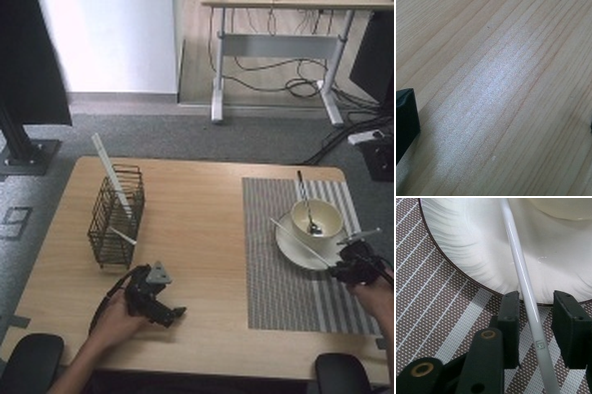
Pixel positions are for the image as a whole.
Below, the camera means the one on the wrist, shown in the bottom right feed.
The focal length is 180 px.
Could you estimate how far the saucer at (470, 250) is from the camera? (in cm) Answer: Its depth is about 13.8cm.
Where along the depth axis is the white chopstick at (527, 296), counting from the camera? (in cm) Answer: Approximately 9.0cm.
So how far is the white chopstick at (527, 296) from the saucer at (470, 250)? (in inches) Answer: Around 2.7in, point to point.
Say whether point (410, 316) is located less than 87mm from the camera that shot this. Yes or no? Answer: No.
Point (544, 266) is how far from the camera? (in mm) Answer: Depth: 136mm.
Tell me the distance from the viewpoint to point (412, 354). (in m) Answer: Close to 0.136m.
